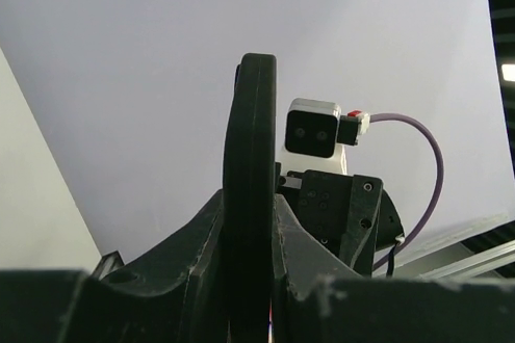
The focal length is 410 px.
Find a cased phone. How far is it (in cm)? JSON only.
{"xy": [252, 160], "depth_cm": 9.3}
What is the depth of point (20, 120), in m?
0.658
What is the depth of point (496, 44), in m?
2.560
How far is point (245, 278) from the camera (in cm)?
10.0
